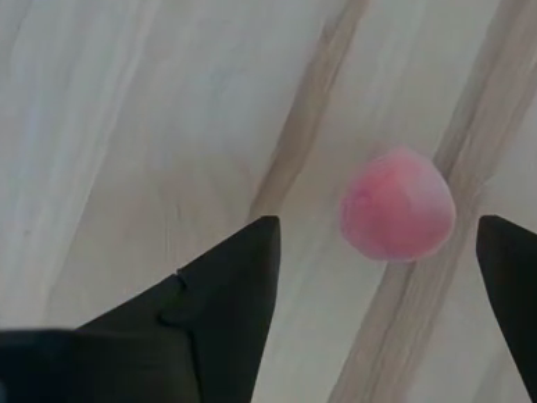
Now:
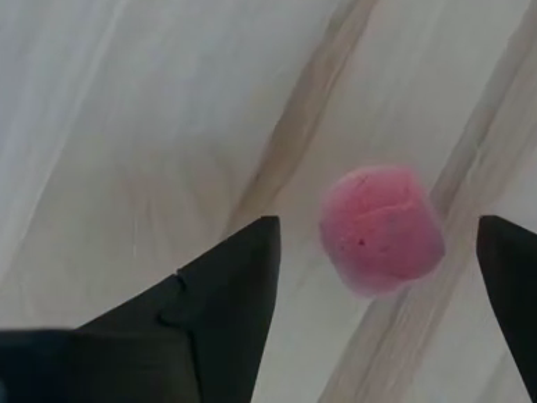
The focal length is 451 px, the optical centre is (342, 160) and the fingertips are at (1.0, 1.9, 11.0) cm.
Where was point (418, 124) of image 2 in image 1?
[410, 114]
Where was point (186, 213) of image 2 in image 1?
[210, 210]
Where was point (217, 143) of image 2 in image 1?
[232, 148]
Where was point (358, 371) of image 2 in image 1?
[373, 347]
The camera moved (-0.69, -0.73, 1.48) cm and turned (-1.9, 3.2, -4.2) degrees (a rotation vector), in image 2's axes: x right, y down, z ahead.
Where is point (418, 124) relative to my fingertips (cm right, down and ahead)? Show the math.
In image 1: (410, 114)
Lens distortion: small
With the camera's turn undone = (410, 114) rotated by (1.9, -3.2, 4.2) degrees = (388, 103)
Parallax in x = 388 - 418 = -30 px
Pixels from centre = 388 - 342 = 46 px
Depth = (focal length · move right - pixels from centre · move ahead) / parallax = (451 · (-0.69) - 46 · 1.48) / (-30) = (-311.19 - 68.08) / (-30) = -379.27 / (-30) = 12.6 cm
Right of the camera = (x - centre x) · depth / focal length = (418 - 342) · 12.6 / 451 = 2.1 cm
Down from the camera = (y - centre y) · depth / focal length = (124 - 160) · 12.6 / 451 = -1.0 cm
From the fingertips = (right, down, depth) - fingertips = (2.1, -1.0, 12.6) - (1.0, 1.9, 11.0) = (1.1, -2.9, 1.6) cm
Is that point where the fingertips would close? no
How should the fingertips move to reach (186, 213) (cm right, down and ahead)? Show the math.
In image 1: (210, 210)
Lens distortion: small
With the camera's turn undone = (210, 210) rotated by (1.9, -3.2, 4.2) degrees = (180, 185)
Parallax in y = 185 - 213 = -28 px
Pixels from centre = 185 - 160 = 25 px
Depth = (focal length · move down - pixels from centre · move ahead) / parallax = (451 · (-0.73) - 25 · 1.48) / (-28) = (-329.23 - 37) / (-28) = -366.23 / (-28) = 13.1 cm
Right of the camera = (x - centre x) · depth / focal length = (186 - 342) · 13.1 / 451 = -4.5 cm
Down from the camera = (y - centre y) · depth / focal length = (213 - 160) · 13.1 / 451 = 1.5 cm
From the fingertips = (right, down, depth) - fingertips = (-4.5, 1.5, 13.1) - (1.0, 1.9, 11.0) = (-5.5, -0.4, 2.1) cm
Is that point where the fingertips would close? no
